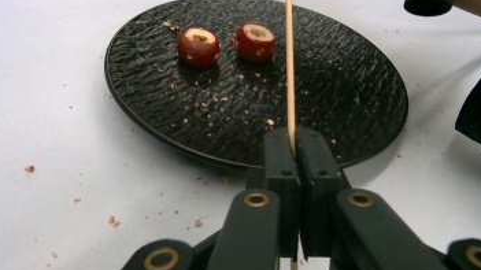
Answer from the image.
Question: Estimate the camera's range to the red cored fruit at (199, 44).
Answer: 0.204 meters

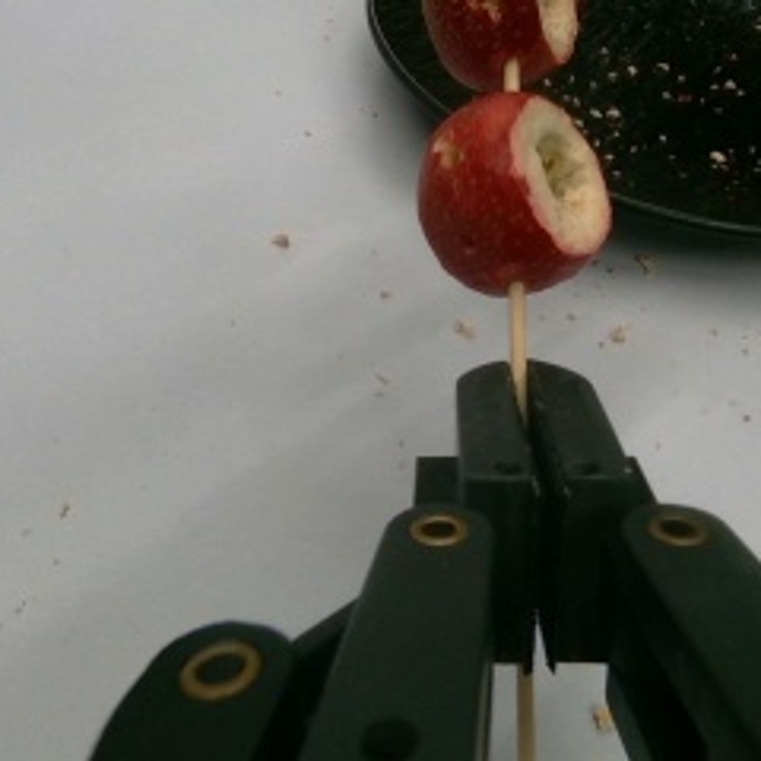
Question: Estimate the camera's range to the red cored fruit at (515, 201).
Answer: 0.082 meters

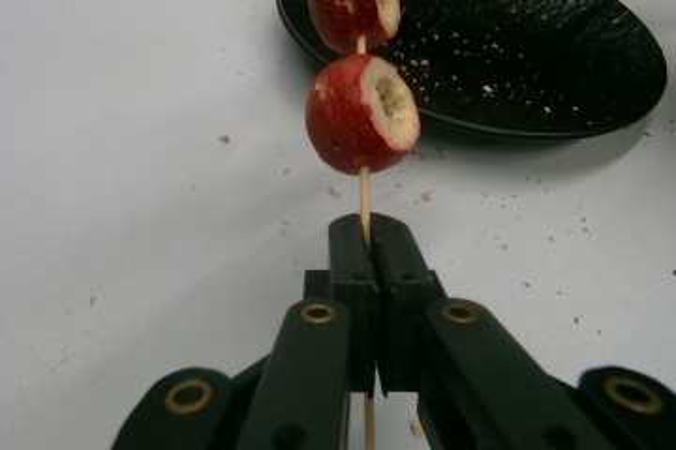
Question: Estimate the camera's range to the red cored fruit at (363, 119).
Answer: 0.083 meters

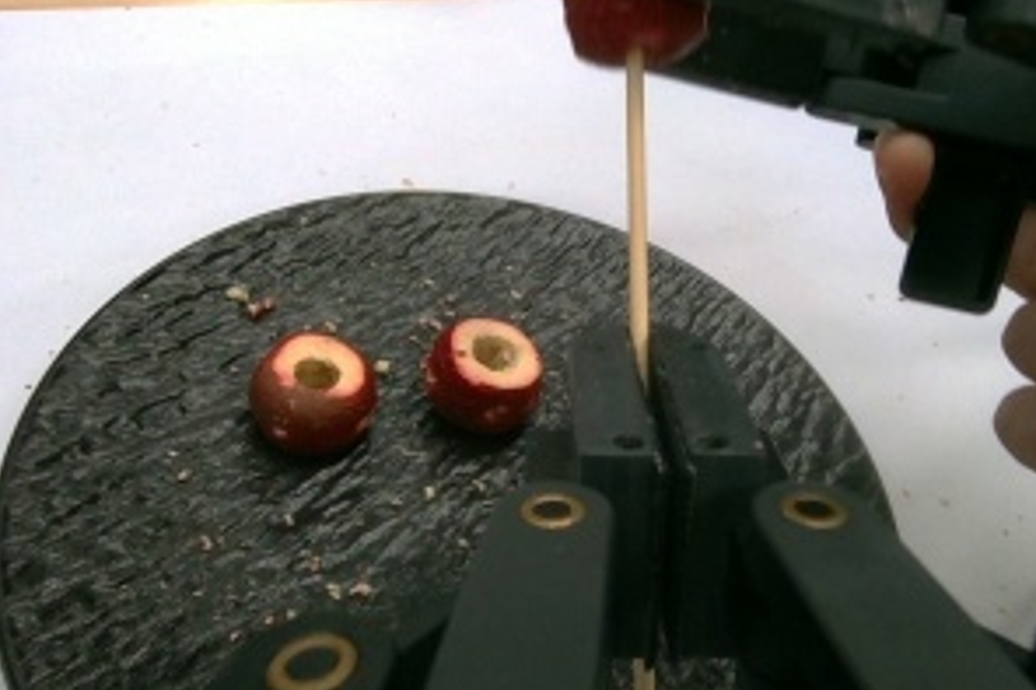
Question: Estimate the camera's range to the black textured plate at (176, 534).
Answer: 0.159 meters

